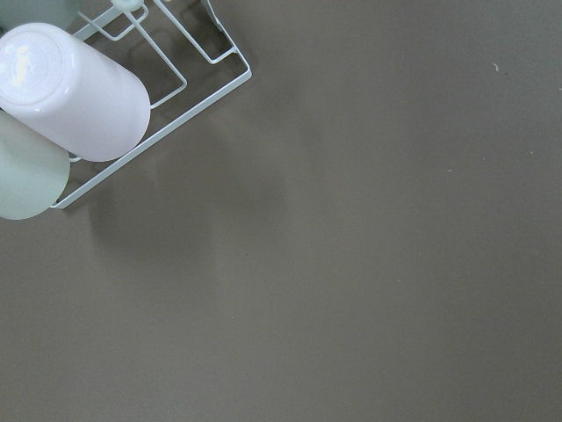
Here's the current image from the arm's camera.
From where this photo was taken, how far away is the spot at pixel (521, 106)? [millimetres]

369mm

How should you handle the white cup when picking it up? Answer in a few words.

Grip its sides gently and lift.

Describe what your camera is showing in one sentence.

A white wire rack holding cups, one white and one pale green, sits at the upper left of a mostly empty grey-brown surface.

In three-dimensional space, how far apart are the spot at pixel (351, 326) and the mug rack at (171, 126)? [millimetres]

249mm

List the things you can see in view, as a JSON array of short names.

["white wire rack", "white cup", "pale green cup", "grey-green object", "grey-brown surface"]

